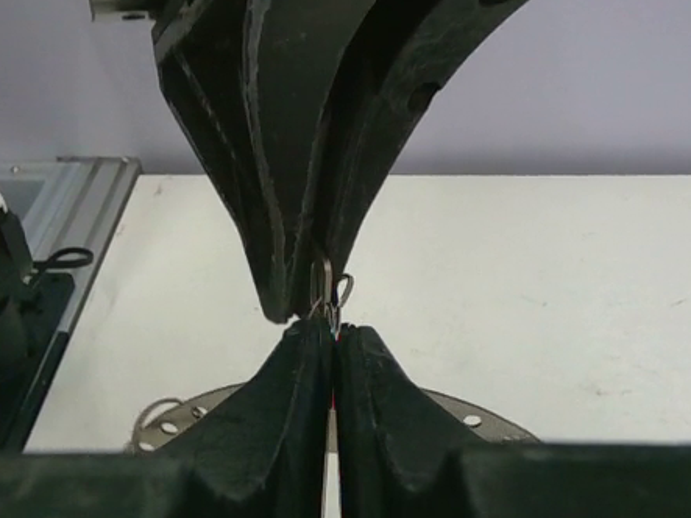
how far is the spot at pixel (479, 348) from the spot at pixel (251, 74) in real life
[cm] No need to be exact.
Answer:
Around 45 centimeters, point to point.
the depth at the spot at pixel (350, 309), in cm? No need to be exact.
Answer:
That's 57 centimeters.
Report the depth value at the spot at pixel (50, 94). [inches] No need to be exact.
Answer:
27 inches or so.
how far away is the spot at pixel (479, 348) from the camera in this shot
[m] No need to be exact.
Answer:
Its depth is about 0.54 meters.
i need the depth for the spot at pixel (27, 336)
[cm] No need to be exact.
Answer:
Depth: 53 centimeters.
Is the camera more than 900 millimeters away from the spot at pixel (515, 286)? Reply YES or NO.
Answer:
NO
